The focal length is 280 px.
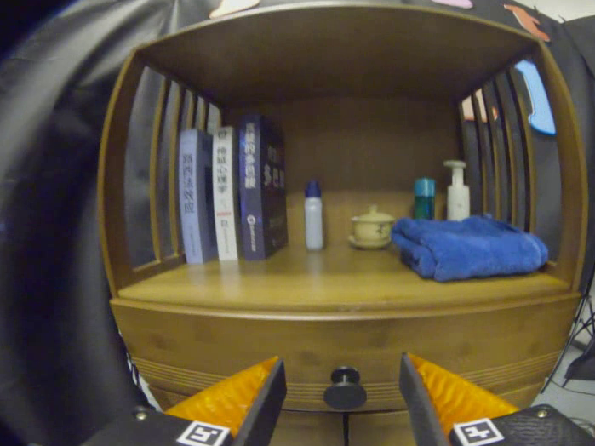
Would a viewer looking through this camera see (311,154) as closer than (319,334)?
No

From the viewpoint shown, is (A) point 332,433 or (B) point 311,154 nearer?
(A) point 332,433

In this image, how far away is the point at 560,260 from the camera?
217mm

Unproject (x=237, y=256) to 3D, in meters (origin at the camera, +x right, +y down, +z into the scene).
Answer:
(-0.105, 0.063, 0.467)

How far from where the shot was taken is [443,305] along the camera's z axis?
8.73 inches

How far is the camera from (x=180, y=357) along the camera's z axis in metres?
0.255

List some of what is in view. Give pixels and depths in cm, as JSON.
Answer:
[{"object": "countertop", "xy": [306, 283], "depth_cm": 30.9}, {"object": "closed drawer", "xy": [220, 346], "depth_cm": 24.5}]

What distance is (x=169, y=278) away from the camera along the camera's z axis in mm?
356

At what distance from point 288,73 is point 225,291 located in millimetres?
435

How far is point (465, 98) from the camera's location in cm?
47.0

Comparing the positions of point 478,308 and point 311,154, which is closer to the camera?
point 478,308

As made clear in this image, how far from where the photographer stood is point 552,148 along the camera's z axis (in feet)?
1.740

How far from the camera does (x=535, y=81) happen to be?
50.5 cm

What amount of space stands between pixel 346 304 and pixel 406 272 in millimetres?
122

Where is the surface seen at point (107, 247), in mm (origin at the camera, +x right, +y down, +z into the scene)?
(-226, 23, 272)

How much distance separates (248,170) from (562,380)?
143.6cm

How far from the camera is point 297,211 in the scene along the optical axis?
24.13 inches

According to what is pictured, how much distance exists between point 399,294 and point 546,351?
0.211m
